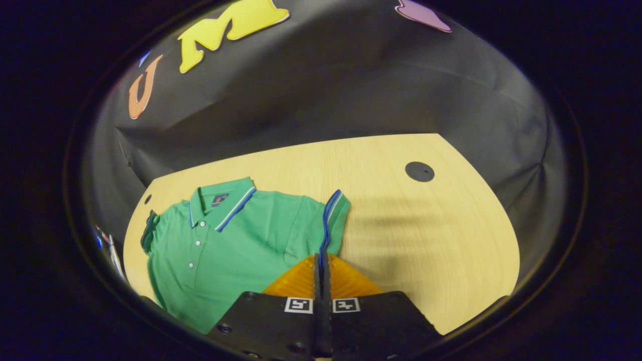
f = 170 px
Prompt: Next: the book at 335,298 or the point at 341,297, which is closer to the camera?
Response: I can't see the book here.

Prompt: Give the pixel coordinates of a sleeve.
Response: 331,220

